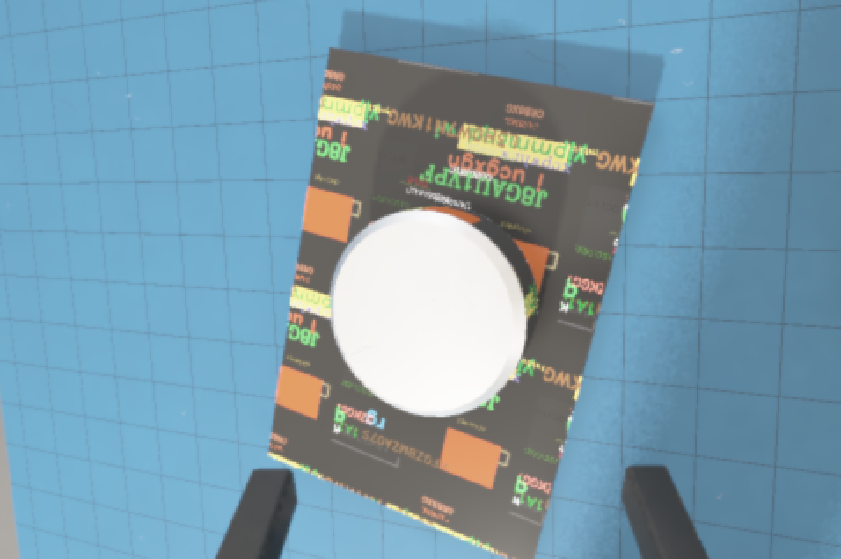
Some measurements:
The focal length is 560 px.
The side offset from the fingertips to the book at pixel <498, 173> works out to 19 millimeters right.
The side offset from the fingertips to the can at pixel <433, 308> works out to 9 millimeters left.
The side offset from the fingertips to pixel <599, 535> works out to 66 millimeters right.
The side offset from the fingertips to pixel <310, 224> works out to 71 millimeters left.
